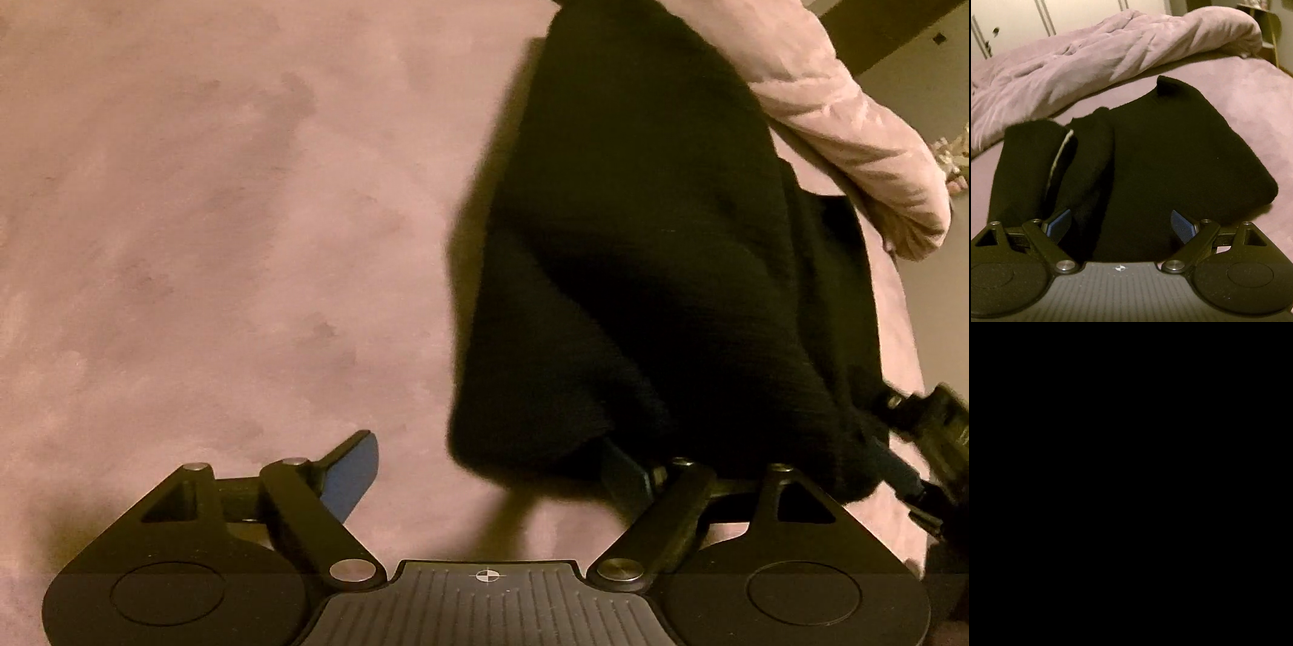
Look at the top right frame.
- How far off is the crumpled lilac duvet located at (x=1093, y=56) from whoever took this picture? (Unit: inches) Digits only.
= 16.5
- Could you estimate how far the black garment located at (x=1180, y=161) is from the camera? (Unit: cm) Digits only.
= 22.7
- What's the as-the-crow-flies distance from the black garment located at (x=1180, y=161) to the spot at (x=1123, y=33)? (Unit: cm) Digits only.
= 44.6
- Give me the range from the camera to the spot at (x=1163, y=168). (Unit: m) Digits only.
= 0.224
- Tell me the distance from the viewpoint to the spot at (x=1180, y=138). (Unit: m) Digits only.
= 0.249
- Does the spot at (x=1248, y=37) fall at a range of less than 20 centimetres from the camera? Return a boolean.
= false
